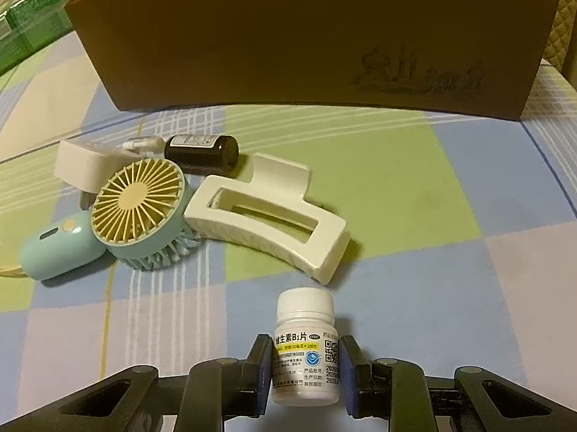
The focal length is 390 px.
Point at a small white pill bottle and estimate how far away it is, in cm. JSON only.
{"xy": [304, 364], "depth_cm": 12.9}
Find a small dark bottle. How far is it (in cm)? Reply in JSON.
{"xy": [198, 153], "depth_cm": 23.4}
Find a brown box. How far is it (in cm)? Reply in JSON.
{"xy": [238, 7], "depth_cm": 20.7}
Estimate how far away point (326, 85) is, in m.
0.258
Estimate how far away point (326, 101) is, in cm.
27.2
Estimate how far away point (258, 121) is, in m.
0.275
